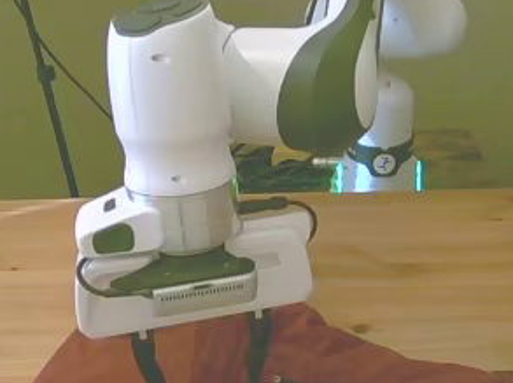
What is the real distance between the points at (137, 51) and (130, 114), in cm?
4.4
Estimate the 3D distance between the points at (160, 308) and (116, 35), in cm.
21.9
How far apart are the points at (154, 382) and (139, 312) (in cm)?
7.8
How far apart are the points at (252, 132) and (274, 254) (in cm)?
10.3
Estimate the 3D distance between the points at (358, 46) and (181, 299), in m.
0.25
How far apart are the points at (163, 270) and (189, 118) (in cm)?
13.7
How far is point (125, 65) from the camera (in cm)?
46.6
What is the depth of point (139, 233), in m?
0.51
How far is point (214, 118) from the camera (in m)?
0.49
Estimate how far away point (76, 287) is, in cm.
53.3
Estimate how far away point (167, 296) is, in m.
0.56
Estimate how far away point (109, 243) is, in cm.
51.4
